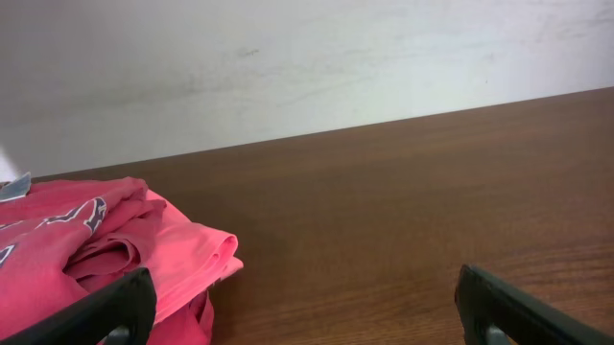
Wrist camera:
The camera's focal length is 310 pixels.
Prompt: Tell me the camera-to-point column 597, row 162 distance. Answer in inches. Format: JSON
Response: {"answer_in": 16.5}

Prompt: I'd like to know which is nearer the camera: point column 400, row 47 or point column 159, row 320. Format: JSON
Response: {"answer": "point column 159, row 320"}

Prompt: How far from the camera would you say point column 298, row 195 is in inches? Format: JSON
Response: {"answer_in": 17.4}

